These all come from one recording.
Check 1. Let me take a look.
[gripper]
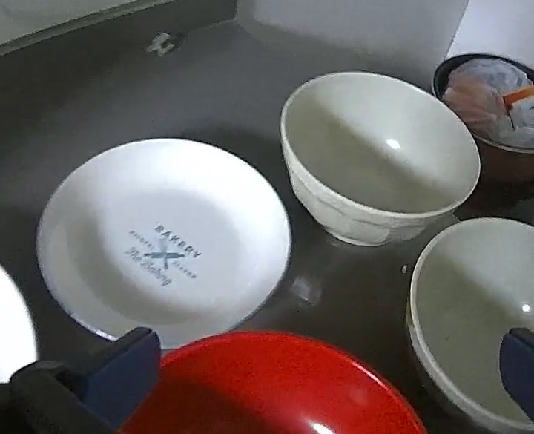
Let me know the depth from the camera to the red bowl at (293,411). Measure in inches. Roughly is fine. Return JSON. {"result_in": 12}
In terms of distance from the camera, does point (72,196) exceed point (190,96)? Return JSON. {"result": false}
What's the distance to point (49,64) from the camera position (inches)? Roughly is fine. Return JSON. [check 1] {"result_in": 19}
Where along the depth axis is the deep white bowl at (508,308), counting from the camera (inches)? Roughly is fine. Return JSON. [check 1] {"result_in": 15}
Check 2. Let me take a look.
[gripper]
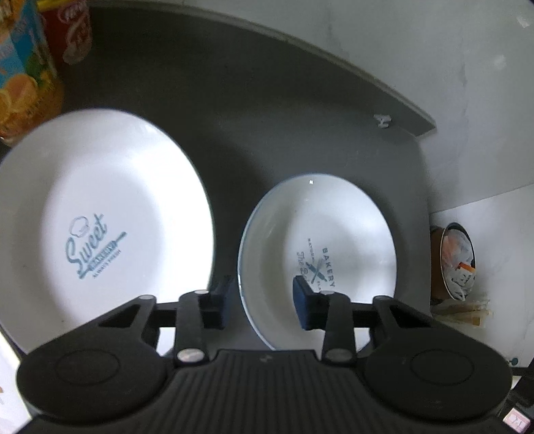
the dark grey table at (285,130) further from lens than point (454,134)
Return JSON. {"result": false}
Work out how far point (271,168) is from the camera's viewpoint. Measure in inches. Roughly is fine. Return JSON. {"result_in": 10}
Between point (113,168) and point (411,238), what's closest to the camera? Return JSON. {"result": "point (113,168)"}
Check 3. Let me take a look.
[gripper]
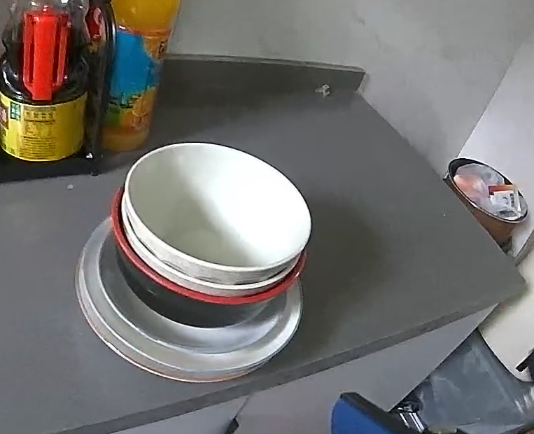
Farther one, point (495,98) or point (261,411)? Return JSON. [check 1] {"result": "point (495,98)"}
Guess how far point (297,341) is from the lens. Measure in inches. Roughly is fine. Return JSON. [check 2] {"result_in": 8}
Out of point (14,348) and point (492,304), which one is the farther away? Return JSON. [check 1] {"result": "point (492,304)"}
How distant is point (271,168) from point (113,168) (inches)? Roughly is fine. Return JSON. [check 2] {"result_in": 6}
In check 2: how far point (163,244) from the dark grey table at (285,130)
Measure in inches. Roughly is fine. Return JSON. {"result_in": 7}
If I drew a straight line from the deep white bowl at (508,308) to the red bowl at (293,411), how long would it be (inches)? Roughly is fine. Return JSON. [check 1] {"result_in": 7}
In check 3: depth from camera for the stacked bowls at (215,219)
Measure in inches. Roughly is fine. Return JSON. {"result_in": 19}
